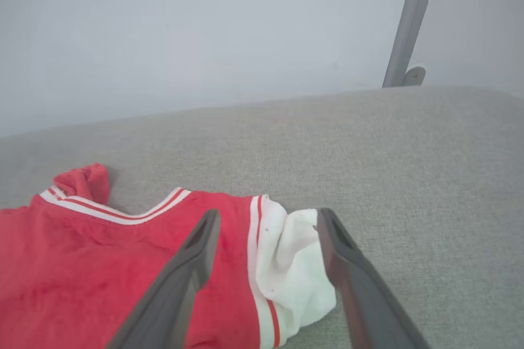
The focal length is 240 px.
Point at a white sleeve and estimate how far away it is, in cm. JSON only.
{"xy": [294, 285], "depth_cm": 16.2}
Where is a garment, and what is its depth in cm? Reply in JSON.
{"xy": [76, 256], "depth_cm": 19.4}
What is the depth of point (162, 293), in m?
0.066
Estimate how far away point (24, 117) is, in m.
0.522
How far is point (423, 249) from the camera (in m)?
0.195
